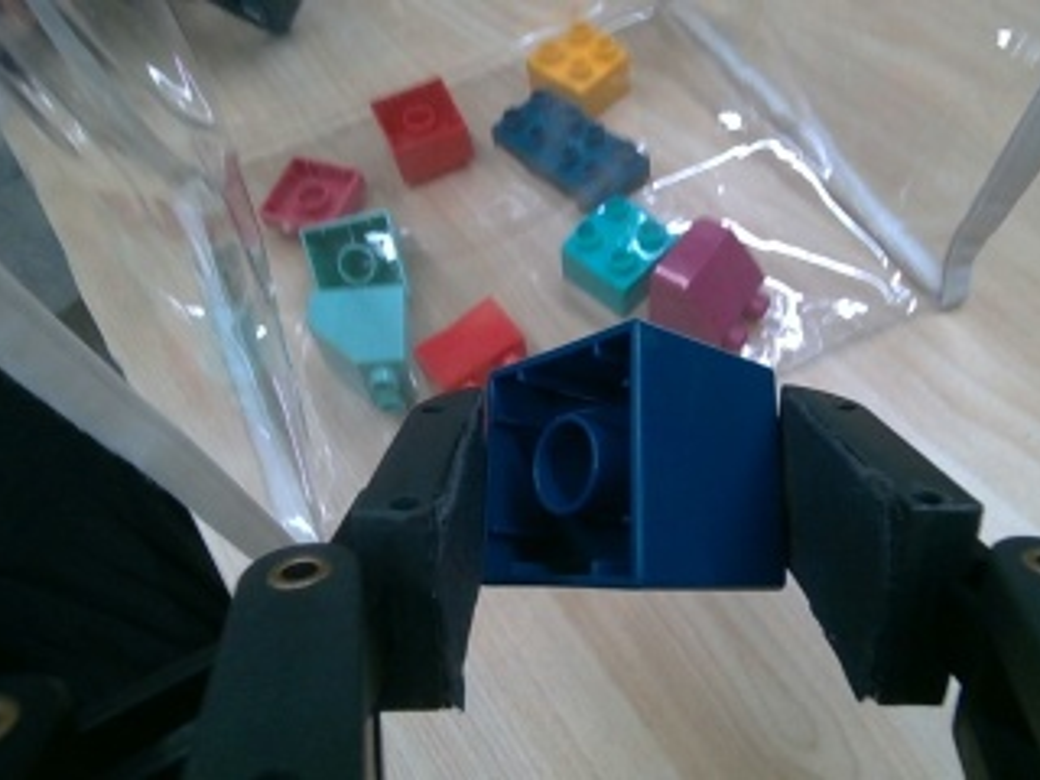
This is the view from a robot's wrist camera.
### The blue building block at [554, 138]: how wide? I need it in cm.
3.1 cm

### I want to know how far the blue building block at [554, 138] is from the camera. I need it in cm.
29.0 cm

